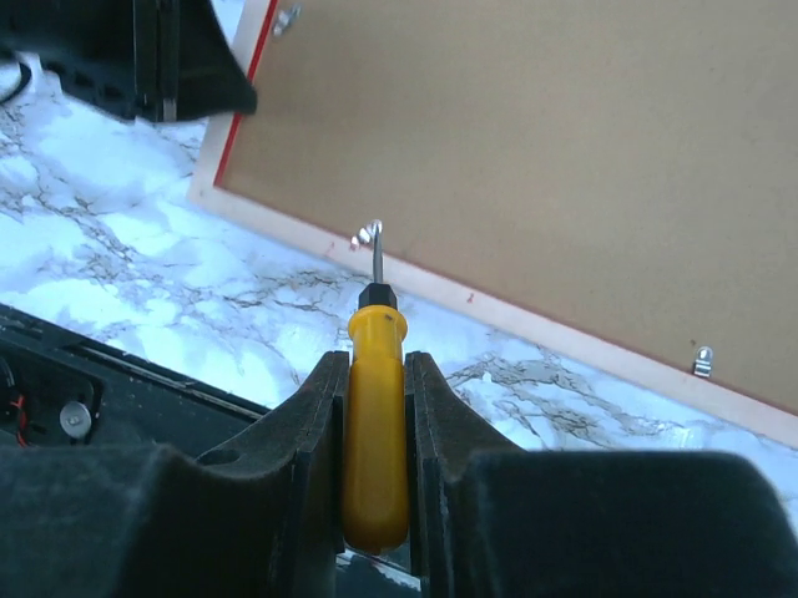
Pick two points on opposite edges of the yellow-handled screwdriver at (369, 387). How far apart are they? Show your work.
Physical size ~ 1.4 cm
Endpoints: (349, 387), (403, 387)
Size in the image = 403 - 349 = 54 px
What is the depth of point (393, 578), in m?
0.332
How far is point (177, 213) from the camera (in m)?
0.357
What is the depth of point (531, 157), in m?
0.286
